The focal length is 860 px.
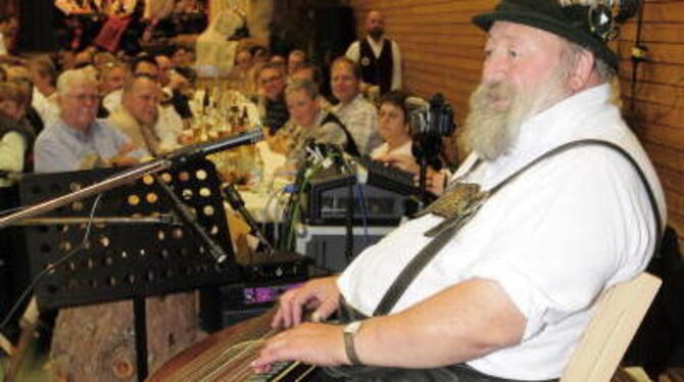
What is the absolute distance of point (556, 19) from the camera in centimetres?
177

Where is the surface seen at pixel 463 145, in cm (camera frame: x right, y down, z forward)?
(30, -11, 212)

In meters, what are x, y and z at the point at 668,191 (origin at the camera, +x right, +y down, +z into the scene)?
(1.67, 0.00, 4.41)

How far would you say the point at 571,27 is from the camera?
1.76m

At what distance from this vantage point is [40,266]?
252cm

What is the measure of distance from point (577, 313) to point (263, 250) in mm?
1985

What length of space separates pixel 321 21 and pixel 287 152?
26.7ft

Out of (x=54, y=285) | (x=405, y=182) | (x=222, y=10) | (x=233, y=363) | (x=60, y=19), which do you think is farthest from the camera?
(x=60, y=19)

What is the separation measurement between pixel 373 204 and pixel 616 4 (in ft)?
5.12

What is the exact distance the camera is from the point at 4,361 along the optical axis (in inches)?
167

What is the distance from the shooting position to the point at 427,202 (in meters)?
3.33

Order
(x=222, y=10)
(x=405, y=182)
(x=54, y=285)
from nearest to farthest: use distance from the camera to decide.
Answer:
(x=54, y=285), (x=405, y=182), (x=222, y=10)

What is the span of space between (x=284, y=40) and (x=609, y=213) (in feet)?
36.8

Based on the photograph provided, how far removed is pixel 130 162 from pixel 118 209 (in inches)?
72.4

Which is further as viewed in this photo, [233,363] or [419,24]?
[419,24]

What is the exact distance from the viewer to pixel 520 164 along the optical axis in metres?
1.82

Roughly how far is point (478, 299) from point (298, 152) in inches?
133

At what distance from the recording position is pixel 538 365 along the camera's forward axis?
1773 millimetres

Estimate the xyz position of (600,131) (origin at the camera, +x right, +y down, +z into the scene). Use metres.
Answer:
(0.52, -0.12, 1.74)

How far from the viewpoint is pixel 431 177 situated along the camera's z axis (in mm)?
3775

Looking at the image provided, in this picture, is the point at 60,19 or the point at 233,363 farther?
the point at 60,19

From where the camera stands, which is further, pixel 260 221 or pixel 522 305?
pixel 260 221

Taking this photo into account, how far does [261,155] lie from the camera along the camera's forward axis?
5281 millimetres
